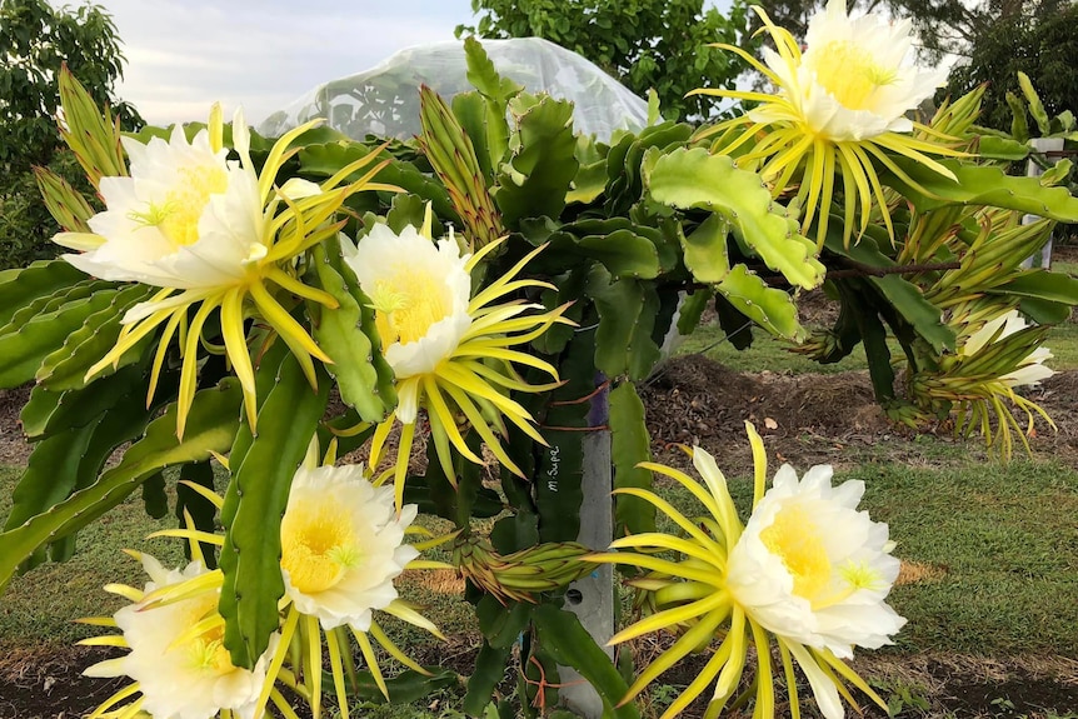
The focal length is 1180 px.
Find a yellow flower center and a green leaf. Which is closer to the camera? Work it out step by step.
Yellow flower center: pixel (799, 550), depth ≈ 126.2 cm
Green leaf: pixel (264, 509), depth ≈ 109.1 cm
Compare the depths: 109.1 < 126.2
Closer: green leaf
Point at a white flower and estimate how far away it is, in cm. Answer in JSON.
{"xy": [175, 218], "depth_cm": 111.0}
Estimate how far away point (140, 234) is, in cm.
109.3
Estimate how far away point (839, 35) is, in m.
1.336
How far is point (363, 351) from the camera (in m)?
1.061
